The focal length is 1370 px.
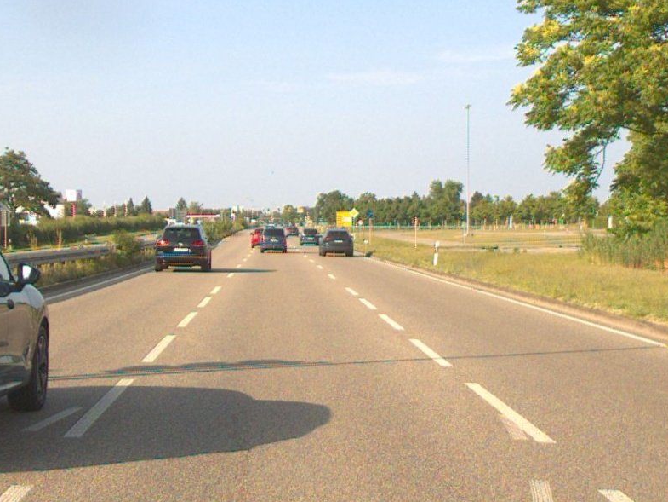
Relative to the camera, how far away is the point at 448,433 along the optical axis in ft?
35.1

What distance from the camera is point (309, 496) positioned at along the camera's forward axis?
8046mm

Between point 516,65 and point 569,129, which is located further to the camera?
point 516,65

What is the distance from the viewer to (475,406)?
1234 cm

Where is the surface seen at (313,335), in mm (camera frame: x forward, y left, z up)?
(20546, 313, -1198)

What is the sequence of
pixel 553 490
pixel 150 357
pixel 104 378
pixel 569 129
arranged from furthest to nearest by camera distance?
1. pixel 569 129
2. pixel 150 357
3. pixel 104 378
4. pixel 553 490

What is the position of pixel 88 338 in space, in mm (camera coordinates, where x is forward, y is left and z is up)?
(19502, 3490, -1184)

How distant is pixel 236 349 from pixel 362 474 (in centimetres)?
947

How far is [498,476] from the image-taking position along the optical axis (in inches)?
344

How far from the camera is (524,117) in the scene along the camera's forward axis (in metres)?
37.6

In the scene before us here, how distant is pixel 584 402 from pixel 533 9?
27.2 metres

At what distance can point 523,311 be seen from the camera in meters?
27.7

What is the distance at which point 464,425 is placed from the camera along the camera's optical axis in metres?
11.1

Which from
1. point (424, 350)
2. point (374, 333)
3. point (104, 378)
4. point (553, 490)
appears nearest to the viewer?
point (553, 490)

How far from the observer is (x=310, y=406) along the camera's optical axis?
1219 cm

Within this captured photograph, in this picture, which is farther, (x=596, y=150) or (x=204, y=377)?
(x=596, y=150)

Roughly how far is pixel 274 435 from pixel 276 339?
9.22m

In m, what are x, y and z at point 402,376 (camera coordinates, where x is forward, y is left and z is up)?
(14.86, -0.74, -1.29)

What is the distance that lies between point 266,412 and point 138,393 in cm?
189

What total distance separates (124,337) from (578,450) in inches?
420

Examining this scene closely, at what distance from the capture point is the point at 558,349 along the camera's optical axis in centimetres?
1886

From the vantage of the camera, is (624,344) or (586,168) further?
(586,168)

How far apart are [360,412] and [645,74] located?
71.3ft
